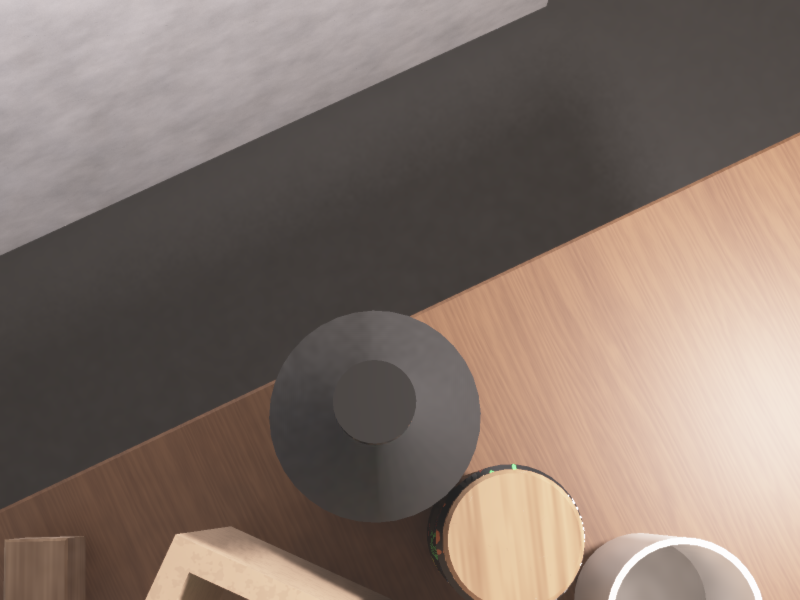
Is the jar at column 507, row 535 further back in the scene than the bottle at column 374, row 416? yes
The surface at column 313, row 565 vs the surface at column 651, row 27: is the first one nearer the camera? yes
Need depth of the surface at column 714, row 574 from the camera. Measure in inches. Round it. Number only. 30
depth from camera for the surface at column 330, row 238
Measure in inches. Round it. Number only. 57
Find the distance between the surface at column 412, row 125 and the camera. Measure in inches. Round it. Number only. 58
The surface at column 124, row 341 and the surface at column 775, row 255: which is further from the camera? surface at column 124, row 341
